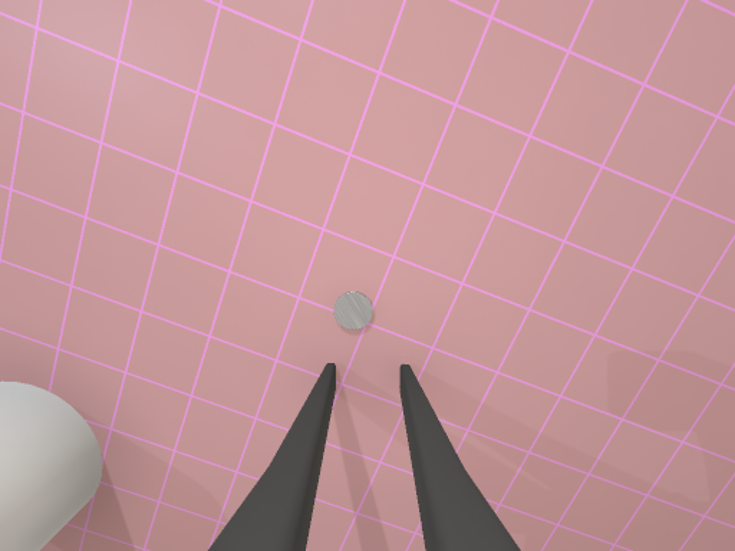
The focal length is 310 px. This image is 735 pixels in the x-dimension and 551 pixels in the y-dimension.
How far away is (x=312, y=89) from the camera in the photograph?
12.9 centimetres

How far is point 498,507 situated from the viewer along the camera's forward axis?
0.543ft

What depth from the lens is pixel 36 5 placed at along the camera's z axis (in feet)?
0.41

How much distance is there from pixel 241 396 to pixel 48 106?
0.15 meters

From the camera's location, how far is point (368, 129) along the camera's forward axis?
0.432 feet

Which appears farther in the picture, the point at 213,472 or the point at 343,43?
the point at 213,472

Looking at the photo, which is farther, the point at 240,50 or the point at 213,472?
the point at 213,472

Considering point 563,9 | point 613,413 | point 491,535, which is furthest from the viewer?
point 613,413

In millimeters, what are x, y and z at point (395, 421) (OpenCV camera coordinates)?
(14, 74, 157)

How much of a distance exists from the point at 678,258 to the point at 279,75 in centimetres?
19.3

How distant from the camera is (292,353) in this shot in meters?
0.15

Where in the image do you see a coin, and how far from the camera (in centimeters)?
(353, 310), 14.4 centimeters

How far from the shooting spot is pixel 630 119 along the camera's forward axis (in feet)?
0.42

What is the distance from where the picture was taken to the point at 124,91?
13.0 centimetres

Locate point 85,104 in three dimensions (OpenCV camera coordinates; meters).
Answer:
(-0.120, -0.073, 0.132)

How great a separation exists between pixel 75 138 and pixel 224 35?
0.261 ft

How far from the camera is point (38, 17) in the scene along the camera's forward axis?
0.413 feet

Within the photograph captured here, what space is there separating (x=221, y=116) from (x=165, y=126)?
25mm
